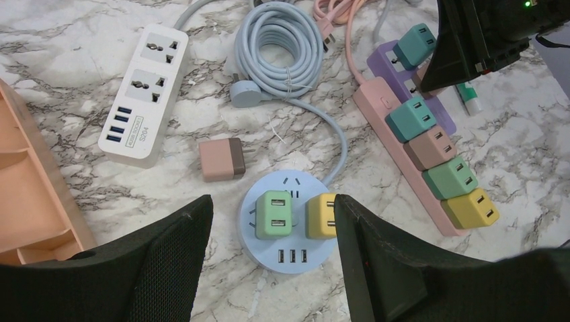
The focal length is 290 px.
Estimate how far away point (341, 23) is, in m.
0.436
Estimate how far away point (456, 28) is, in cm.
30.5
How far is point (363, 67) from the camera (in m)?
0.428
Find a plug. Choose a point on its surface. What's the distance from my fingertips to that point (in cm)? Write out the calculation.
Where the fingertips would meet: at (273, 200), depth ~ 14.9 cm
Plug: at (472, 211), depth ~ 32.2 cm
Ahead = object depth - fingertip depth = 32.2 - 14.9 = 17.3 cm
Right of the fingertips ~ 21.3 cm
Down from the fingertips ~ 3.4 cm
Straight-line distance = sqrt(ahead**2 + right**2 + down**2) = sqrt(17.3**2 + 21.3**2 + 3.4**2) = 27.7 cm
